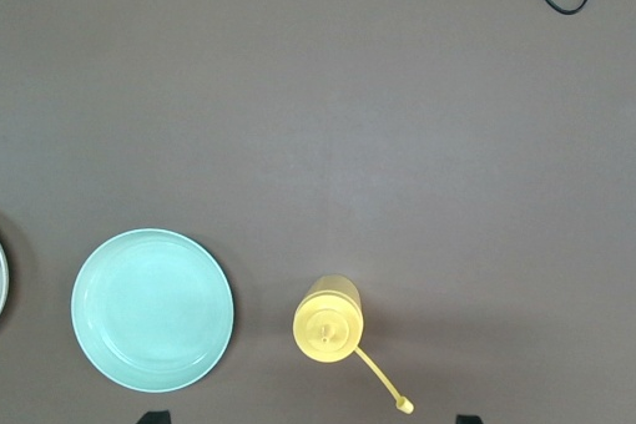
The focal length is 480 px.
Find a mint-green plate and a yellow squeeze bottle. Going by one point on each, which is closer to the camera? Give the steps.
Mint-green plate: pixel (151, 293), depth ≈ 59.4 cm
Yellow squeeze bottle: pixel (328, 318), depth ≈ 42.3 cm
Comparison: 42.3 < 59.4
Answer: yellow squeeze bottle
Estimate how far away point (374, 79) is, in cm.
57.7
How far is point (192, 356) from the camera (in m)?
0.595
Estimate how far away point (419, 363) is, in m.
0.594
